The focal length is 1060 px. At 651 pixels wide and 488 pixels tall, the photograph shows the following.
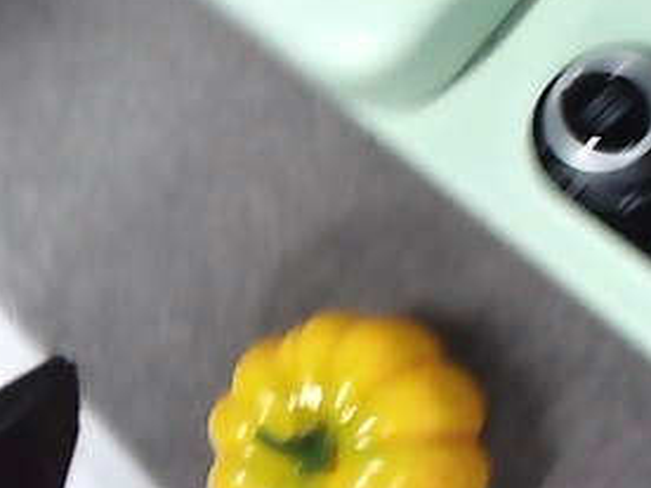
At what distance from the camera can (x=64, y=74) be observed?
1.470ft

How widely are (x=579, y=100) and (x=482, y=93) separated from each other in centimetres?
4.0

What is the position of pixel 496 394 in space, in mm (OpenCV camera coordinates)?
(55, 49, 346)

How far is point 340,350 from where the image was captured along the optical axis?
31.8 centimetres

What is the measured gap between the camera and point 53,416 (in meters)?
0.120

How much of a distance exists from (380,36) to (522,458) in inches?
5.56

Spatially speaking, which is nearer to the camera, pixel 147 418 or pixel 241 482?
pixel 241 482

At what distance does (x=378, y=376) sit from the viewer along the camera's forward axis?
312 millimetres

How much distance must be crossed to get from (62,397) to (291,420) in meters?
0.199

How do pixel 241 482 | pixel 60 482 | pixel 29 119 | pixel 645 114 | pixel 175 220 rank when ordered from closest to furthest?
pixel 60 482 < pixel 645 114 < pixel 241 482 < pixel 175 220 < pixel 29 119

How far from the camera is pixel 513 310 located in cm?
35.0

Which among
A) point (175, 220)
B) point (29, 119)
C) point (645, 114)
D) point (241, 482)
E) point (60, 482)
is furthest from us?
point (29, 119)

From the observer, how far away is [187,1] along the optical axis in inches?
17.04

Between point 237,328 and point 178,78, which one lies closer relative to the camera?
point 237,328

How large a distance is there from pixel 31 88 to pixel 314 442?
0.723 ft

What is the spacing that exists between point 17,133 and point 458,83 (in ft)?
0.707

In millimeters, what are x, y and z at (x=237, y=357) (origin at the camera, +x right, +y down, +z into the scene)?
(-31, 40, 386)

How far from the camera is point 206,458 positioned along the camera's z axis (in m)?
0.382

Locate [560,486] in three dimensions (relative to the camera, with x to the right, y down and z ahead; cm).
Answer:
(7.2, 7.4, 33.2)

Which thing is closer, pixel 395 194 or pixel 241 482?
pixel 241 482

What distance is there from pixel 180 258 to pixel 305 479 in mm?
120

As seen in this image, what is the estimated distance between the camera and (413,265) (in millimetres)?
367

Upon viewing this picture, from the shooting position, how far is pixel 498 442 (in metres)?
0.343
